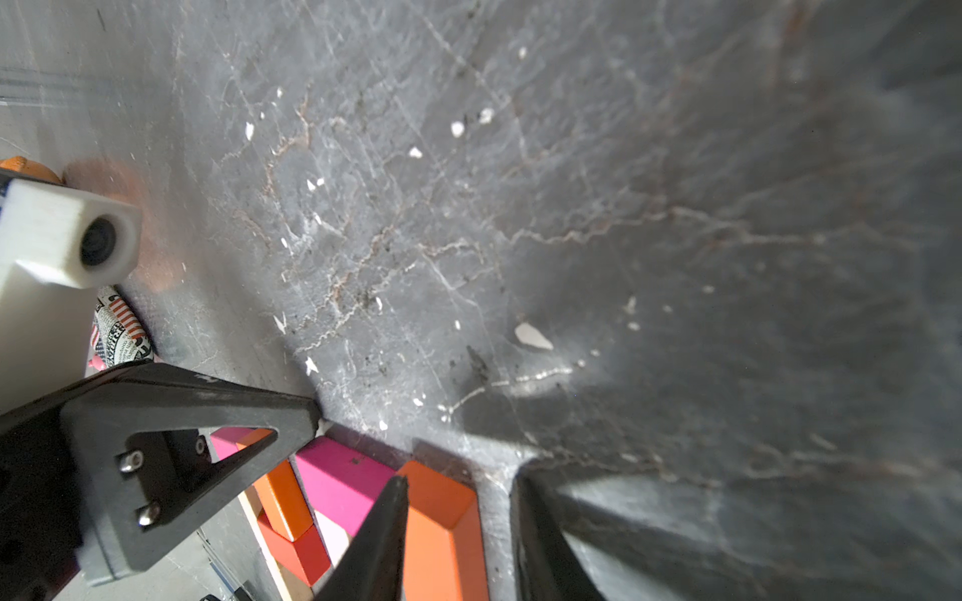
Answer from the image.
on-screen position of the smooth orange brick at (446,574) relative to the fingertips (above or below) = below
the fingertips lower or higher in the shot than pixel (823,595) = higher
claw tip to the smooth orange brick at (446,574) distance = 3 centimetres
